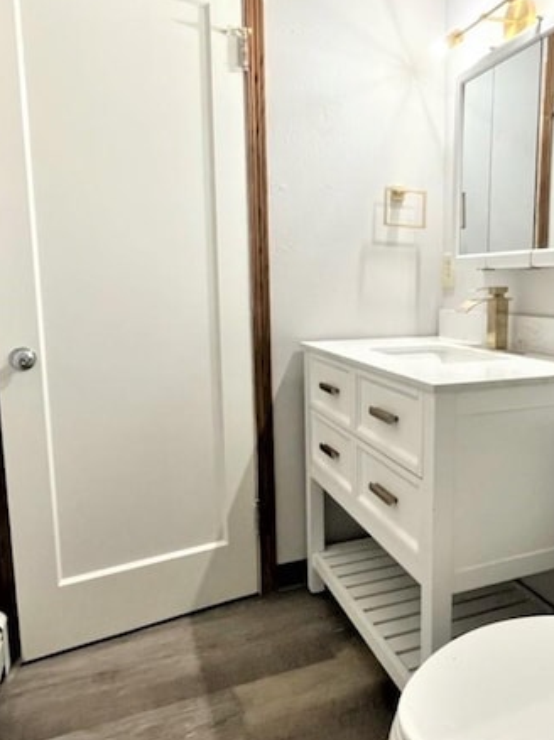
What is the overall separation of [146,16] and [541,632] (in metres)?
1.81

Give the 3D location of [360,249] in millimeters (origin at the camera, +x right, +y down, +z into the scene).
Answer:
(306, -422, 1969)

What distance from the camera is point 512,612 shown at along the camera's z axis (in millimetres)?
1471

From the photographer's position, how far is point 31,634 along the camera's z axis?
5.82 feet

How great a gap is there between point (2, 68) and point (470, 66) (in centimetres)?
133

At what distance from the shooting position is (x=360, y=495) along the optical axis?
148cm

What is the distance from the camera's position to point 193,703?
1530 mm

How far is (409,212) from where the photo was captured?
2007mm

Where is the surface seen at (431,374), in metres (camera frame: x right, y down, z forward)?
(0.35, 0.01, 1.22)

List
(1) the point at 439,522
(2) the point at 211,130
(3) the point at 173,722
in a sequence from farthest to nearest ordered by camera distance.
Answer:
(2) the point at 211,130 → (3) the point at 173,722 → (1) the point at 439,522

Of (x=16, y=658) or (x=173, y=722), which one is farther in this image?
(x=16, y=658)

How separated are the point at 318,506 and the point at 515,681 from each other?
1127 mm

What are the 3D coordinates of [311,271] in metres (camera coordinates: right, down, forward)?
(0.13, -0.33, 1.93)

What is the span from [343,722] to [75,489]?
971mm

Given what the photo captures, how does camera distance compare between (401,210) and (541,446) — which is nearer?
(541,446)

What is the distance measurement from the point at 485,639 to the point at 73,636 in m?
1.31

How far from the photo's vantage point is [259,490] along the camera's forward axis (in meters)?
1.95

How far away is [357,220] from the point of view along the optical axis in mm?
1954

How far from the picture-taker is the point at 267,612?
6.24 feet

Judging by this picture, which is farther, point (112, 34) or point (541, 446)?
point (112, 34)

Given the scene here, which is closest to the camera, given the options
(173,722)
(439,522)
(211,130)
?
(439,522)

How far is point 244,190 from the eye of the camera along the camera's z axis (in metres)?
1.81

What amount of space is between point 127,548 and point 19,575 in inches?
11.0
